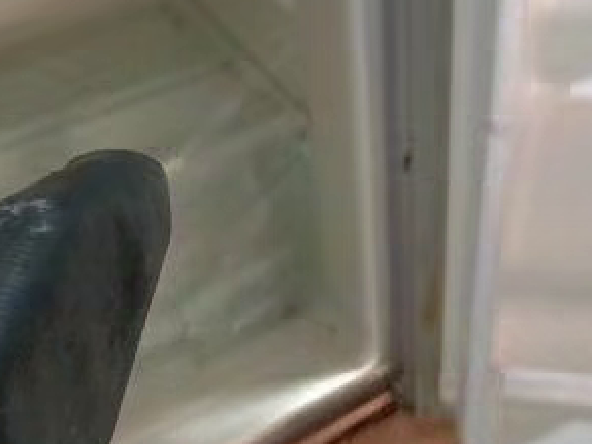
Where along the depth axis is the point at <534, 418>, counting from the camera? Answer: approx. 67.5cm
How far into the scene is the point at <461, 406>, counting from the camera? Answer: approx. 68.5cm
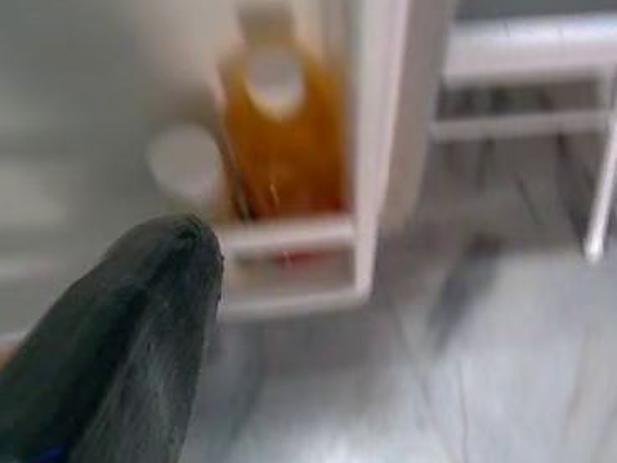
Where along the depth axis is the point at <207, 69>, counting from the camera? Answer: approx. 36.9cm
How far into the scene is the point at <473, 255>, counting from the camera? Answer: approx. 82.7cm
